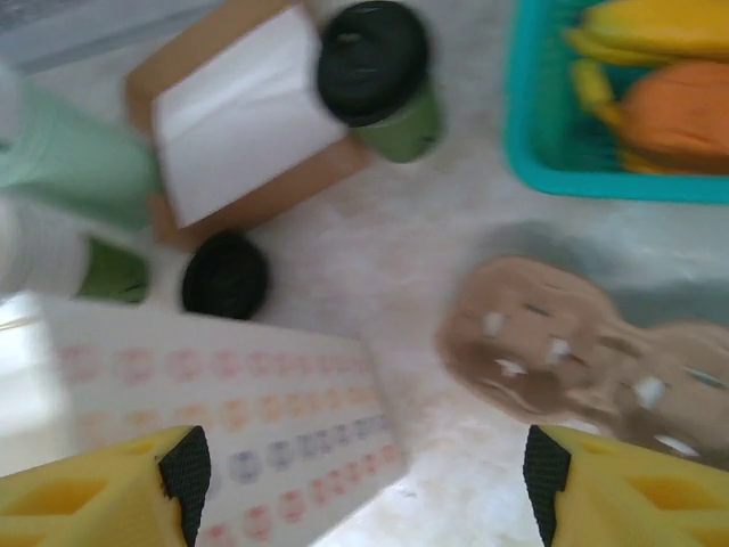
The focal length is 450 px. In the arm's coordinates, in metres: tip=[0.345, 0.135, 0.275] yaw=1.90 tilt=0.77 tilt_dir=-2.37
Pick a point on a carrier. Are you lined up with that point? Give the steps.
Carrier: at (570, 352)
Spot straight below the gripper: (491, 402)
Offset right in the picture ≈ 0.051 m
Offset up in the picture ≈ 0.033 m
Picture right, in the arm's axes = (cos(yaw), sin(yaw)) = (cos(1.90), sin(1.90)) = (-0.323, 0.946)
Picture up, in the arm's axes = (-sin(yaw), cos(yaw)) = (-0.946, -0.323)
Move = offset right · picture right + offset up · picture up = 0.051 · (-0.323, 0.946) + 0.033 · (-0.946, -0.323) = (-0.048, 0.038) m
Goal = tip + move = (0.345, 0.135) + (-0.048, 0.038) = (0.297, 0.173) m
Distance to move = √((-0.048)² + 0.038²) = 0.061 m
Lined up (within 0.02 m)? 0.061 ≥ 0.02, so no
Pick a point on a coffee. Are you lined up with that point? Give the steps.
Coffee: at (382, 80)
Spot straight below the gripper: (491, 402)
Offset right in the picture ≈ -0.044 m
Offset up in the picture ≈ 0.197 m
Picture right, in the arm's axes = (cos(yaw), sin(yaw)) = (cos(1.90), sin(1.90)) = (-0.323, 0.946)
Picture up, in the arm's axes = (-sin(yaw), cos(yaw)) = (-0.946, -0.323)
Move = offset right · picture right + offset up · picture up = -0.044 · (-0.323, 0.946) + 0.197 · (-0.946, -0.323) = (-0.172, -0.105) m
Goal = tip + move = (0.345, 0.135) + (-0.172, -0.105) = (0.173, 0.030) m
Distance to move = √((-0.172)² + (-0.105)²) = 0.202 m
Lined up (within 0.02 m)? 0.202 ≥ 0.02, so no
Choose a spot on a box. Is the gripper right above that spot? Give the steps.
Box: at (239, 125)
Spot straight below the gripper: (491, 402)
Offset right in the picture ≈ -0.230 m
Offset up in the picture ≈ 0.266 m
Picture right, in the arm's axes = (cos(yaw), sin(yaw)) = (cos(1.90), sin(1.90)) = (-0.323, 0.946)
Picture up, in the arm's axes = (-sin(yaw), cos(yaw)) = (-0.946, -0.323)
Move = offset right · picture right + offset up · picture up = -0.230 · (-0.323, 0.946) + 0.266 · (-0.946, -0.323) = (-0.177, -0.303) m
Goal = tip + move = (0.345, 0.135) + (-0.177, -0.303) = (0.168, -0.168) m
Distance to move = √((-0.177)² + (-0.303)²) = 0.351 m
Lined up (within 0.02 m)? 0.351 ≥ 0.02, so no
